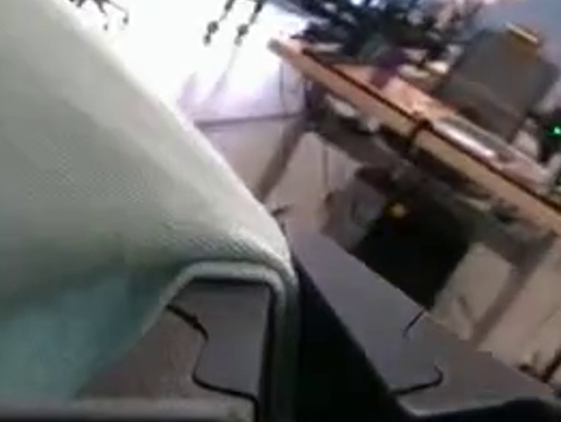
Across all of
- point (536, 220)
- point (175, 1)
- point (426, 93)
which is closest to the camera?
point (536, 220)

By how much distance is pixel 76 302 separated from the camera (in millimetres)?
107

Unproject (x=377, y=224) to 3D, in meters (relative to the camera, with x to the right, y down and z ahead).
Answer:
(0.322, 0.042, 2.402)

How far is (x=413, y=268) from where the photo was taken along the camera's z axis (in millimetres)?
2357

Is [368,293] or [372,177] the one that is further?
[372,177]

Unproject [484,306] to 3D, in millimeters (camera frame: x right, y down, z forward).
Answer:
(687, 318, 2460)

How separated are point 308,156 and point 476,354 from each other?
9.192 ft

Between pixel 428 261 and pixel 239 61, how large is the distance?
5.210ft

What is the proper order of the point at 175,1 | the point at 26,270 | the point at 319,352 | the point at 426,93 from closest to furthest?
the point at 319,352 < the point at 26,270 < the point at 426,93 < the point at 175,1

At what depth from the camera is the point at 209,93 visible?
351.3cm

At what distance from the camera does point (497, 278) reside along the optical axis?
7.954 feet

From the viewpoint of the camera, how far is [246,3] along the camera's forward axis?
3426 millimetres

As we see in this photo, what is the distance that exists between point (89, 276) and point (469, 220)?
2.284 meters

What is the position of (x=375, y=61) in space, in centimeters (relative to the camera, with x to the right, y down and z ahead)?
(34.6, -55.4, 256.6)

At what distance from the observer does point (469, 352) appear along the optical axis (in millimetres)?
69

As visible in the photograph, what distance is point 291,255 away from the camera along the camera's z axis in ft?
0.311

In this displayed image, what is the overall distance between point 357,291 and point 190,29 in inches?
143.32

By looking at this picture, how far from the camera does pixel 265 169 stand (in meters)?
2.955

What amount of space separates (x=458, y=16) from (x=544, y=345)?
4.346 ft

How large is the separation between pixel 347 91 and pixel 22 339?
216.6 cm

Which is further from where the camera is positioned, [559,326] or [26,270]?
[559,326]

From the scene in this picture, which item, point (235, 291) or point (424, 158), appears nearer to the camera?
point (235, 291)

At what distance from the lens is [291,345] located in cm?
9.2
